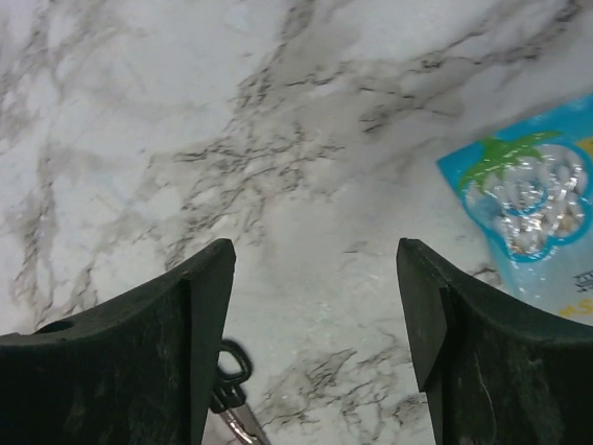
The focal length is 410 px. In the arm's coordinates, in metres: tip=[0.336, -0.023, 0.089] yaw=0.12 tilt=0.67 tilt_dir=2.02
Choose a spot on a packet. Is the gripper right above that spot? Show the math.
Packet: at (563, 191)
Where the gripper would land: (353, 197)
Gap right in the picture ≈ 0.099 m
Gap up in the picture ≈ 0.011 m
Picture right, in the arm's axes = (cos(yaw), sin(yaw)) = (cos(0.12), sin(0.12)) = (0.993, 0.120)
Picture up, in the arm's axes = (-sin(yaw), cos(yaw)) = (-0.120, 0.993)
Move = gap right × picture right + gap up × picture up = 0.099 × (0.993, 0.120) + 0.011 × (-0.120, 0.993) = (0.097, 0.023) m
New position = tip + move = (0.336, -0.023) + (0.097, 0.023) = (0.433, 0.000) m
Length of the move = √(0.097² + 0.023²) = 0.100 m
Lined up (within 0.02 m)? 0.100 ≥ 0.02, so no
